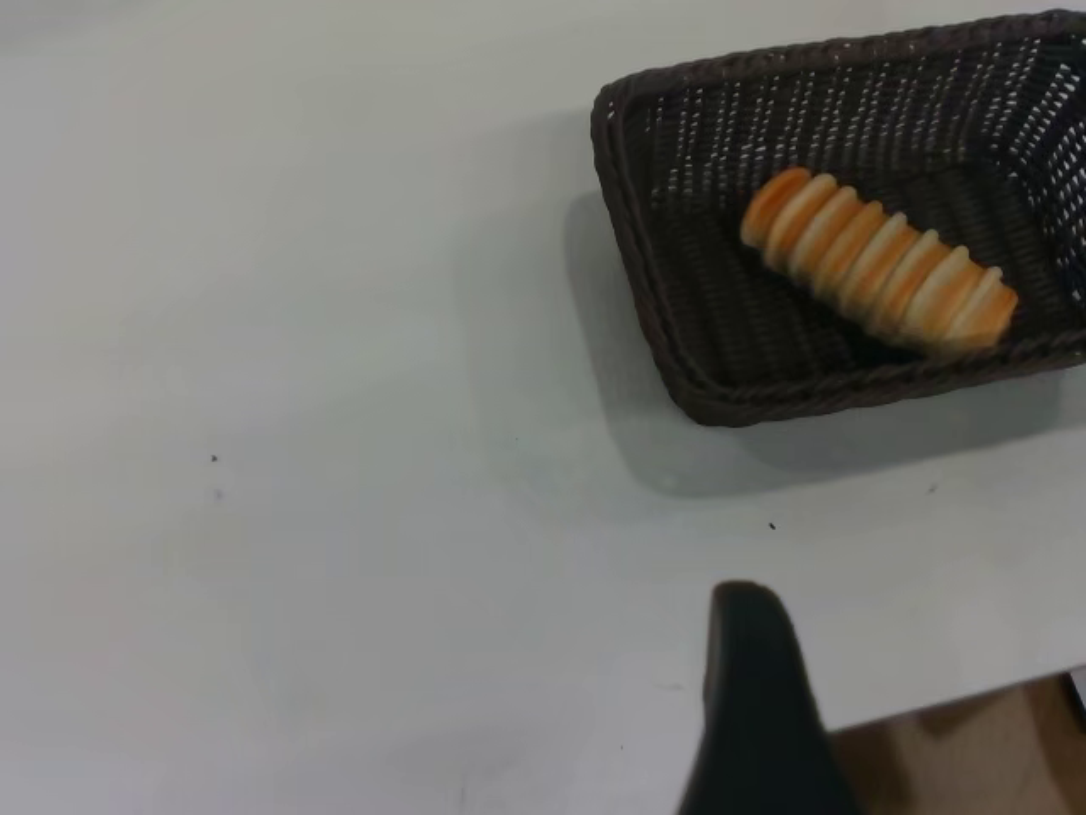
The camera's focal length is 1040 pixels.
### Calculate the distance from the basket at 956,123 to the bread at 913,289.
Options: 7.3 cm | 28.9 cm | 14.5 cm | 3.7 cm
14.5 cm

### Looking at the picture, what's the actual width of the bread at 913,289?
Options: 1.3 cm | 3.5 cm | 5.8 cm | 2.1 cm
5.8 cm

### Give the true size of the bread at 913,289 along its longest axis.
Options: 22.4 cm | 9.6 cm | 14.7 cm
14.7 cm

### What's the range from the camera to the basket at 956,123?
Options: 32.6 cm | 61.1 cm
61.1 cm

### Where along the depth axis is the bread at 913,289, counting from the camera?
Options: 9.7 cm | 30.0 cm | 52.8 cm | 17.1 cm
52.8 cm

